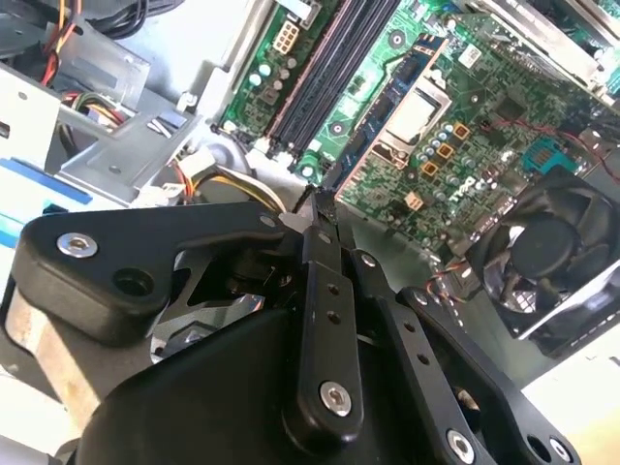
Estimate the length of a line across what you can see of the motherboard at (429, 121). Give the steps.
True span ≈ 25.8 cm
Edge pixels: (248, 68), (589, 169)
Apparent span = √((589 − 248)² + (169 − 68)²) = 356 px
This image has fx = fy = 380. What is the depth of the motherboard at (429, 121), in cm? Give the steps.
Distance from the camera = focal length × true span ÷ apparent span = 380 × 25.8 ÷ 356 = 27.5 cm
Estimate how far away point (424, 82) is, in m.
0.280
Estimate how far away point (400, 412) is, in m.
0.073
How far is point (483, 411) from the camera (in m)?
0.088
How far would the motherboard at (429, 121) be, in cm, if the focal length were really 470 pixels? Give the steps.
Distance from the camera = focal length × true span ÷ apparent span = 470 × 25.8 ÷ 356 = 34.1 cm
